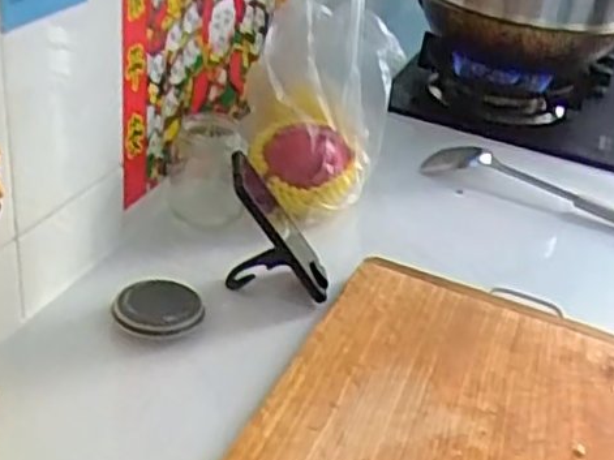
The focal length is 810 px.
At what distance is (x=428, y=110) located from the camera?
1285 millimetres

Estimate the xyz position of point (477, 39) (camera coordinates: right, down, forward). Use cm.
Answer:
(25.6, -28.5, 120.6)

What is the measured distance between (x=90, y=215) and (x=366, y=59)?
1.202ft

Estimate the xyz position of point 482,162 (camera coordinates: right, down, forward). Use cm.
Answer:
(23.7, -9.1, 108.6)

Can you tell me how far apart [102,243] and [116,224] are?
0.109 ft

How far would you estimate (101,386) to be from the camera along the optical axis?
27.83 inches

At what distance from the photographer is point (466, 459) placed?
2.103 ft

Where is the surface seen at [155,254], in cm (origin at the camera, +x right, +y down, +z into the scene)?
(-15.8, 2.6, 85.7)

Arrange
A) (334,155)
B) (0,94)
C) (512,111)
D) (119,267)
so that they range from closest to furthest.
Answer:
1. (0,94)
2. (119,267)
3. (334,155)
4. (512,111)

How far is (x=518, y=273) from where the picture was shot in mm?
1381

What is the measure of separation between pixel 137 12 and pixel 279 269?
27.9 cm

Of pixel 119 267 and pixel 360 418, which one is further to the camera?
pixel 119 267

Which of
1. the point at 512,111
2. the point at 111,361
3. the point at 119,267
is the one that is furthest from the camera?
the point at 512,111

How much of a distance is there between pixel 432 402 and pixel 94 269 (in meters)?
0.351

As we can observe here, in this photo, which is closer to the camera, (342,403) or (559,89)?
(342,403)

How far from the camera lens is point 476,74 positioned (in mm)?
1276

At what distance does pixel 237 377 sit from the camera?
74.7 centimetres

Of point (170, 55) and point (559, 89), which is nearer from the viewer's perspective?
point (170, 55)

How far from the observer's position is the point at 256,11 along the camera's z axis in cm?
101.0

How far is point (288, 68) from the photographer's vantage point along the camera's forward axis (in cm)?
96.1

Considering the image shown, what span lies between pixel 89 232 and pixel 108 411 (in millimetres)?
177

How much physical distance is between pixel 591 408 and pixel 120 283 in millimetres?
464

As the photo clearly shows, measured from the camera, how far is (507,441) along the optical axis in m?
0.662
